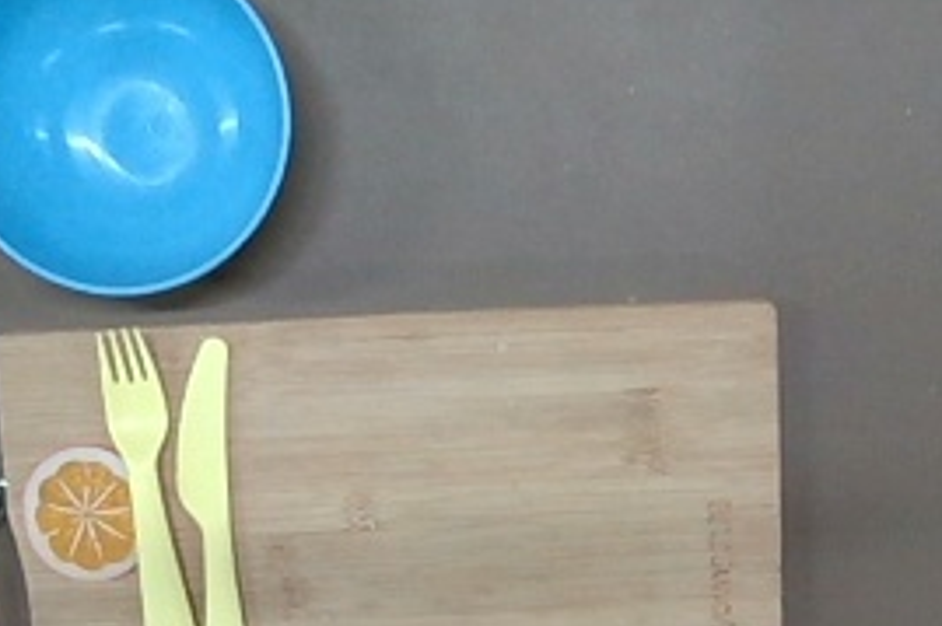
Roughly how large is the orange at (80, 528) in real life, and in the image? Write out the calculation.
Real size ≈ 5.6 cm
Edge pixels: (80, 449), (80, 578)
Size in pixels = 578 - 449 = 129 px
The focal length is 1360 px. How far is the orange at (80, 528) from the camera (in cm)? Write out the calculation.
Distance from the camera = focal length * real size / size in pixels = 1360 * 5.6 / 129 = 59.0 cm
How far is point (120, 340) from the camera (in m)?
0.566
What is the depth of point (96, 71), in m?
0.547
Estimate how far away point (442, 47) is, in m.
0.564
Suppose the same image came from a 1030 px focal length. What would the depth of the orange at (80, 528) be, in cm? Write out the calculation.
Distance from the camera = focal length * real size / size in pixels = 1030 * 5.6 / 129 = 44.7 cm
